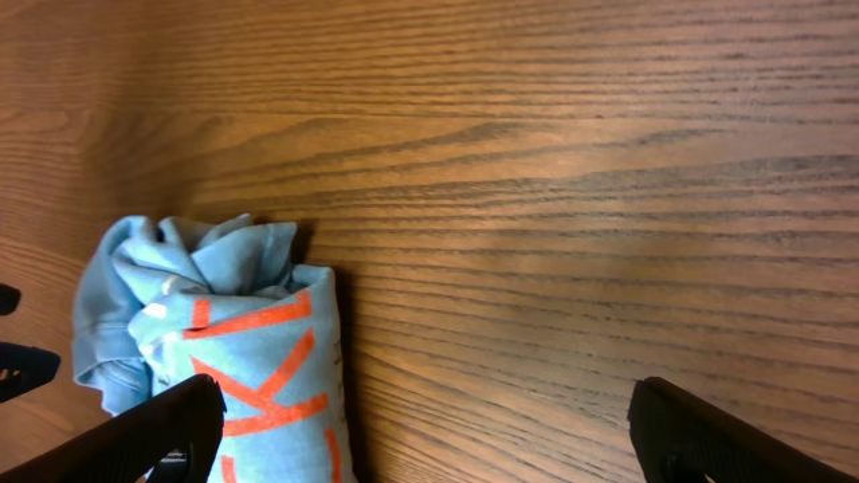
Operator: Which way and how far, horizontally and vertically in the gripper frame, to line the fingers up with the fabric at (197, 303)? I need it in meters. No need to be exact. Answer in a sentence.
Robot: The alignment correction needed for the fabric at (197, 303) in gripper coordinates is 0.10 m left and 0.04 m down.
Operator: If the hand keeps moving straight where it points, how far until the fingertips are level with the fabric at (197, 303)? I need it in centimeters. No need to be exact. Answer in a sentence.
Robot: The gripper's remaining advance to be level with the fabric at (197, 303) is 9 cm.
